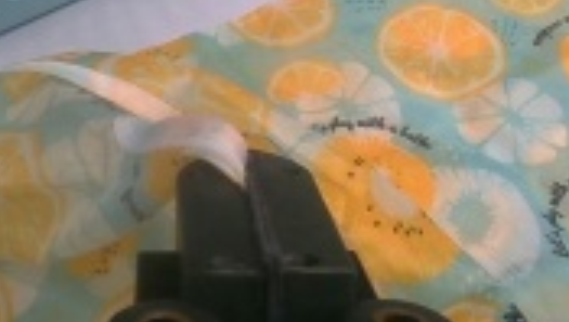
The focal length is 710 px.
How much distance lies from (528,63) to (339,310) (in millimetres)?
252

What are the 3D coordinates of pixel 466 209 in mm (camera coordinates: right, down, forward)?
(63, 18, 265)

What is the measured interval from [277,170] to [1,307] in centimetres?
14.9

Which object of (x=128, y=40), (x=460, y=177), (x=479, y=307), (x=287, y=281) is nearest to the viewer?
(x=287, y=281)

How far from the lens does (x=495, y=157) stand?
281mm

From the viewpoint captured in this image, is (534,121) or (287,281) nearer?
(287,281)

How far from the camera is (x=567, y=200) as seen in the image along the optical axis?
0.890ft

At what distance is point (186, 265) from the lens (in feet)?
0.27

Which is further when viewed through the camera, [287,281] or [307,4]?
[307,4]

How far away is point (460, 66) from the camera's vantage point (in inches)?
12.02

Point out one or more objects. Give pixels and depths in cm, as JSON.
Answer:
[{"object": "orange-print cloth", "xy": [541, 108], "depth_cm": 29.4}]

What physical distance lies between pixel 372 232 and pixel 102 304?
94 millimetres

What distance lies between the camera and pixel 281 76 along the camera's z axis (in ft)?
0.97

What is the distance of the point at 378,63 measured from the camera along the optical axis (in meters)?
0.30

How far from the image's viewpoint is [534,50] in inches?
12.29

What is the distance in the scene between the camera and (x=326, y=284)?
0.262 feet

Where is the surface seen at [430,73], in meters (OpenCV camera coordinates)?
(0.058, -0.036, 0.302)

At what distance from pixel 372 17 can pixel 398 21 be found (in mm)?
11
